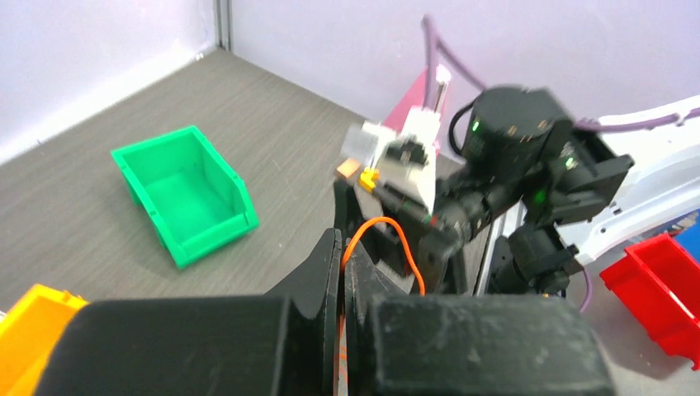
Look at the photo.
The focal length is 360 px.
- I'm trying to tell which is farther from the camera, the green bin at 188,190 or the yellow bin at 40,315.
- the green bin
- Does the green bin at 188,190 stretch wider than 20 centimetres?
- no
